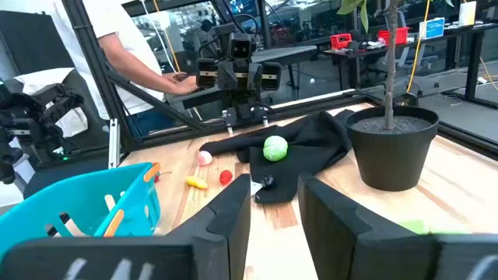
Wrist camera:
### How far away along the pointing direction is the black cloth seen at x=315, y=135 from the gripper fingertips in centimetres? Just the number.
41

### Is the black cloth seen at x=315, y=135 right of the gripper or left of it?
right

### whats the distance gripper tips -> the lime-green ball
Measure in centimetres. Just the number.
40

